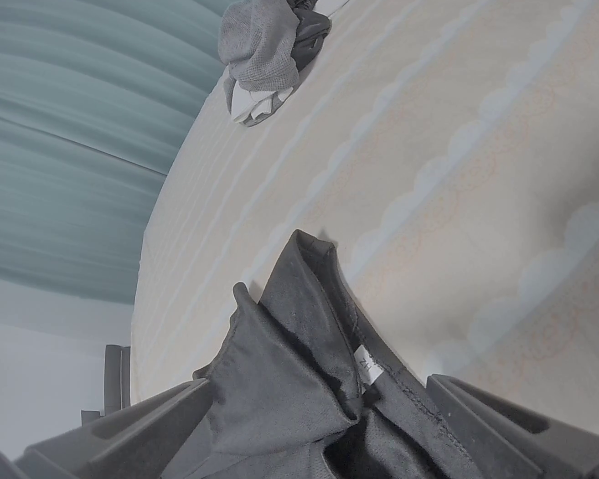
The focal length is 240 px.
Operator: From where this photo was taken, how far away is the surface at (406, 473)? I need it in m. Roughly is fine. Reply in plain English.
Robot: I'd estimate 0.07 m.
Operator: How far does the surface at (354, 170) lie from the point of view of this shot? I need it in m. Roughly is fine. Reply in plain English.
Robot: About 0.16 m from the camera.
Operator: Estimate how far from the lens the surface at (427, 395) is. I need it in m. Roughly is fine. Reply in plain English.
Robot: Depth: 0.09 m.
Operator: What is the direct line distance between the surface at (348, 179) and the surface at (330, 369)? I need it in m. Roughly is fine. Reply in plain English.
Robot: Somewhere around 0.13 m.
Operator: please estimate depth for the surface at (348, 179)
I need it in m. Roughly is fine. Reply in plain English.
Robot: Roughly 0.17 m.
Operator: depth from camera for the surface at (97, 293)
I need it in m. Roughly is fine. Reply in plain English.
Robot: Estimated at 1.92 m.
